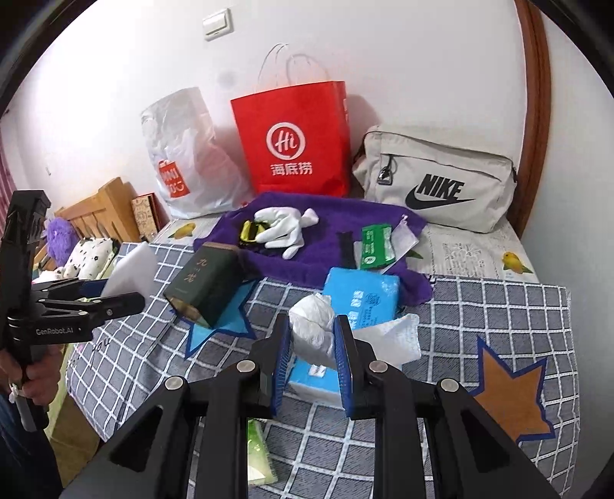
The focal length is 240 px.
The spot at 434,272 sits 34.5 centimeters from the camera.
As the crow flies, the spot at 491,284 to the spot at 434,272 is 9.8 centimeters.
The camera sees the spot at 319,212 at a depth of 49.0 centimeters.
